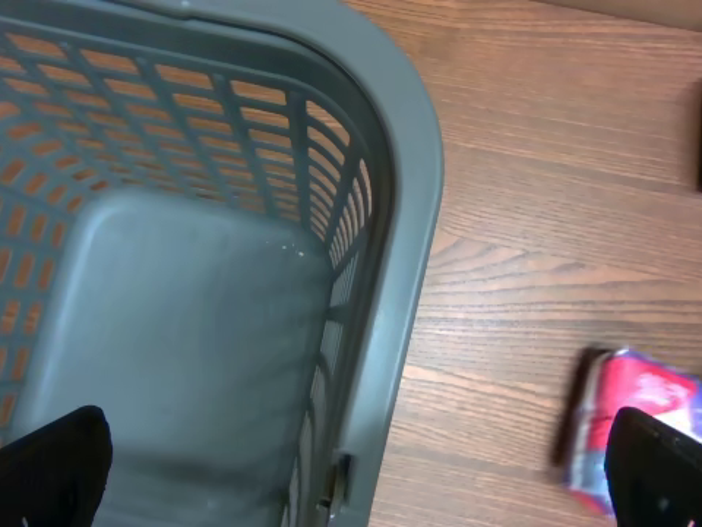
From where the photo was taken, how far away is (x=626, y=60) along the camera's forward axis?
464 millimetres

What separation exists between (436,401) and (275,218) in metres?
0.21

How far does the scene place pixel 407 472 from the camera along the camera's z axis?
0.41 meters

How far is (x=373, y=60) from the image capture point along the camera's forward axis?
0.15 metres

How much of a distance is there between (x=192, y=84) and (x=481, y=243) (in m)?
0.30

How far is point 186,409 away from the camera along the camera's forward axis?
0.40 m

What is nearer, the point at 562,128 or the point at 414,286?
the point at 414,286

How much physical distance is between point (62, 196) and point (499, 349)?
0.40 m

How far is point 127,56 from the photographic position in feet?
0.63

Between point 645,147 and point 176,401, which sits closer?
point 176,401

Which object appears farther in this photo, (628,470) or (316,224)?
(316,224)

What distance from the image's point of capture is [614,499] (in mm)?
88

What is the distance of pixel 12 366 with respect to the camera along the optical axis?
38.3 cm

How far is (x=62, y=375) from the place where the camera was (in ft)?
1.33

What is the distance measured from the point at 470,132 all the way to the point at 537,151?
0.218 feet

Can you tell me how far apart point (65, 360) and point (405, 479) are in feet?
1.03

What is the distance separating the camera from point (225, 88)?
20.4cm

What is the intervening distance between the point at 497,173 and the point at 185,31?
344mm

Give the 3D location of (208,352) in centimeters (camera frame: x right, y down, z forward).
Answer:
(-12.3, 7.6, 40.7)

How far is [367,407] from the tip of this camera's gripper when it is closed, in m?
0.05

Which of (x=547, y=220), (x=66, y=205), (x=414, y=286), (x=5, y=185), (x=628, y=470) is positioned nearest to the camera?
(x=628, y=470)

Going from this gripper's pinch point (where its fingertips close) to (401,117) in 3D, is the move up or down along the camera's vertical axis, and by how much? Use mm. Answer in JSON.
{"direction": "up", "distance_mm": 81}

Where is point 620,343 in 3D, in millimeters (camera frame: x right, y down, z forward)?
(245, 73, 429)

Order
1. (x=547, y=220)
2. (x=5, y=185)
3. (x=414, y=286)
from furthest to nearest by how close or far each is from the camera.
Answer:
(x=547, y=220) → (x=5, y=185) → (x=414, y=286)

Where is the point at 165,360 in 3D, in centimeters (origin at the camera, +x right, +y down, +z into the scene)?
(-15.9, 8.4, 40.6)

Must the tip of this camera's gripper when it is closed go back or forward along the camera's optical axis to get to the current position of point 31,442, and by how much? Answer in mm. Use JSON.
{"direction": "back", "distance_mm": 19}

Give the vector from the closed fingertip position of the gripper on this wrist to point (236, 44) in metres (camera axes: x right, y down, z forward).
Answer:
(-0.040, -0.112, 0.073)
